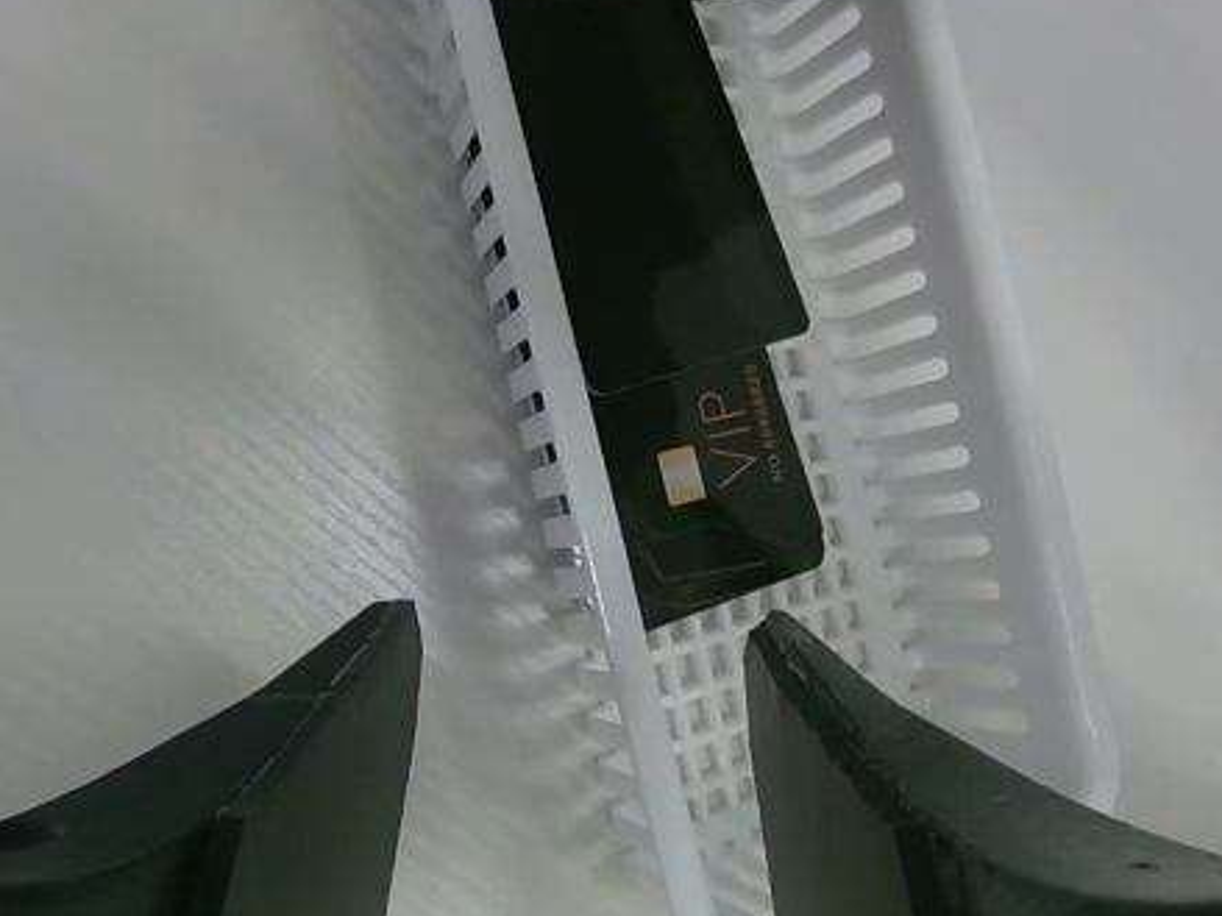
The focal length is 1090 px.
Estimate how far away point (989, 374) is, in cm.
24.3
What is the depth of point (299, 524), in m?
0.20
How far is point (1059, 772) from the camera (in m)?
0.23
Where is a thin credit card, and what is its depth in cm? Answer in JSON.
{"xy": [716, 510], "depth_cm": 21.8}
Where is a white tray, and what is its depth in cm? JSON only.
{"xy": [947, 594], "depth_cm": 24.6}
